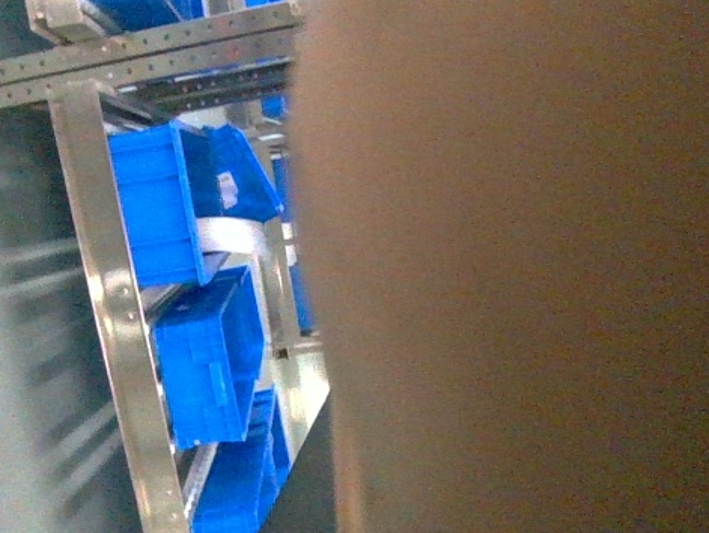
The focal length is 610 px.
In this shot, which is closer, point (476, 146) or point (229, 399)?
point (476, 146)

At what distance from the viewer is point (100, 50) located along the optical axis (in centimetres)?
135.3

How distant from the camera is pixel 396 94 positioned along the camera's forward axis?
61 millimetres

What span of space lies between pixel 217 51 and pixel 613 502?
1416mm

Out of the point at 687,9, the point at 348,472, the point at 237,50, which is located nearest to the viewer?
the point at 687,9

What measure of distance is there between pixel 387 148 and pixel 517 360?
0.080 ft

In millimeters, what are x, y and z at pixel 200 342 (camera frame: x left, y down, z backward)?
(358, 177, -1416)

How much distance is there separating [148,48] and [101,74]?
0.415 feet

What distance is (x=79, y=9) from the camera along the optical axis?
122.2 centimetres

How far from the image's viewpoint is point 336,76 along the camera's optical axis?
0.069m

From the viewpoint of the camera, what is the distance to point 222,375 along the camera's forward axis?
1414 millimetres

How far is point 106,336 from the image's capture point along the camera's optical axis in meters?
1.289

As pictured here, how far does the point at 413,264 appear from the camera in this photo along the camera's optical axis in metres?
0.061

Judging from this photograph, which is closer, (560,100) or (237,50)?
(560,100)

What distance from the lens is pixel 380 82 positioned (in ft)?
0.204

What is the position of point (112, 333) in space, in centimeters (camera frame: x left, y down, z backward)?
(52.2, 14.4, -130.0)

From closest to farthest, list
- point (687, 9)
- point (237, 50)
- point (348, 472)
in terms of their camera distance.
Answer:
point (687, 9)
point (348, 472)
point (237, 50)

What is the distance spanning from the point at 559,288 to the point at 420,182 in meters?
0.016

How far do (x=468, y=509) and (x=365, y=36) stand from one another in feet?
0.165

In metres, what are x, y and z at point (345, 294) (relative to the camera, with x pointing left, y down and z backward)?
(0.001, 0.003, -0.073)

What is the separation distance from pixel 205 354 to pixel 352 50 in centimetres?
141.8

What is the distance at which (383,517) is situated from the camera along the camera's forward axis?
0.245 ft
